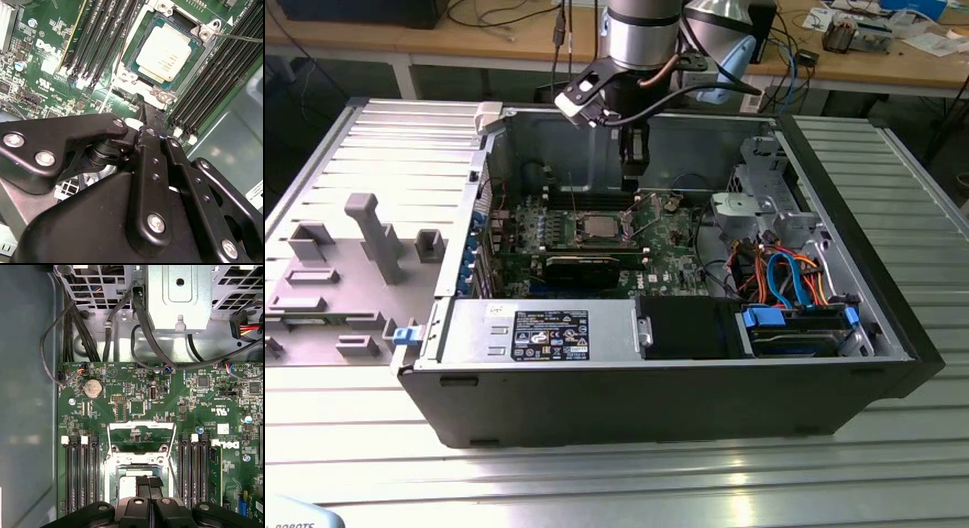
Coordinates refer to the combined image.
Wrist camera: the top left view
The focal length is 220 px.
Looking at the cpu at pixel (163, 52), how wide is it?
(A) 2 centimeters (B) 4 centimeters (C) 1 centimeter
B
